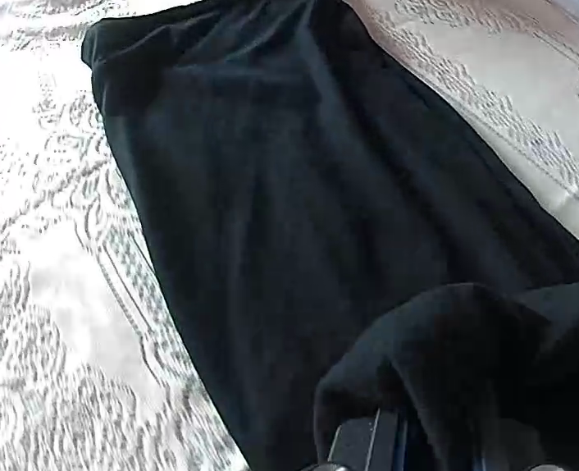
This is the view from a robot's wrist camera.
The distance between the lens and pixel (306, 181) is 29.1 cm.
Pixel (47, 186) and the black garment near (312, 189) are 17.4 cm apart.
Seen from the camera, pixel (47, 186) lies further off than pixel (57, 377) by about 6.8 cm.
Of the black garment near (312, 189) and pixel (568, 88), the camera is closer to the black garment near (312, 189).
